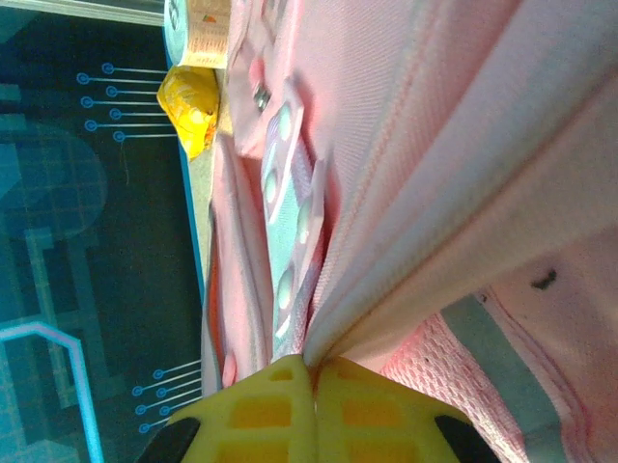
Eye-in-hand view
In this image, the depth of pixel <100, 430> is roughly 25.4in.
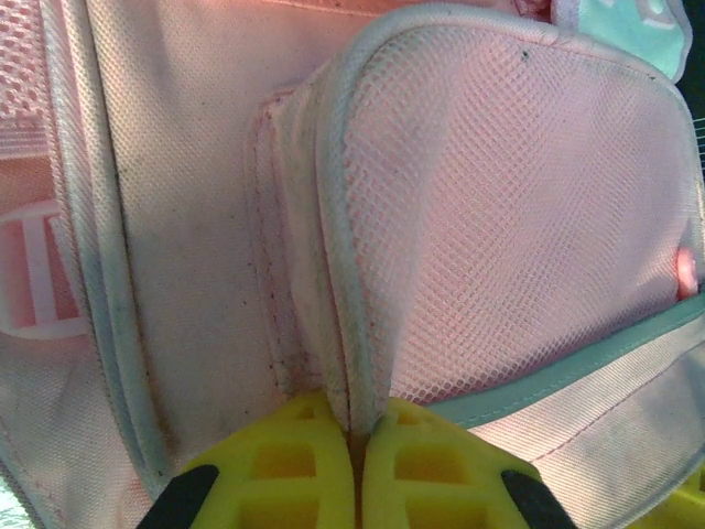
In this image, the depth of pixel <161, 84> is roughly 3.8in.
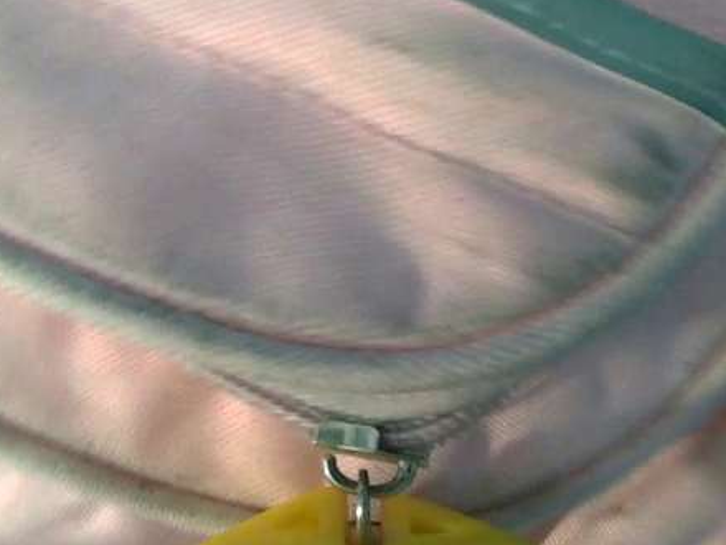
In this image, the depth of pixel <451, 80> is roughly 3.8in.
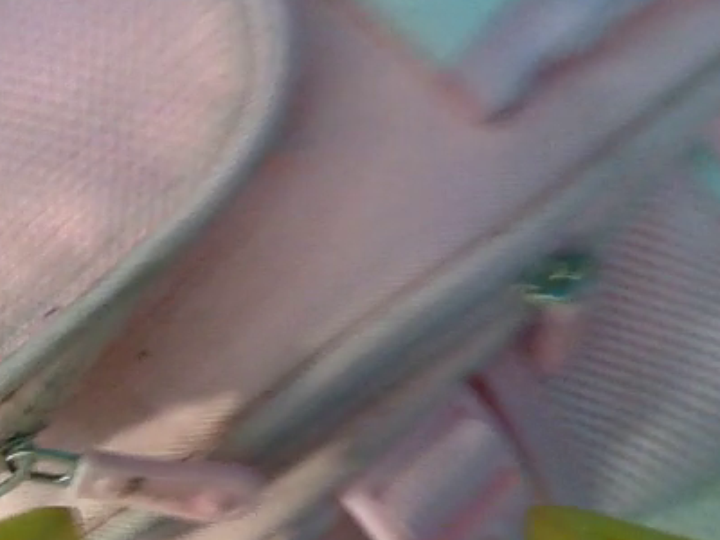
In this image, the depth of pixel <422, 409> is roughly 5.0in.
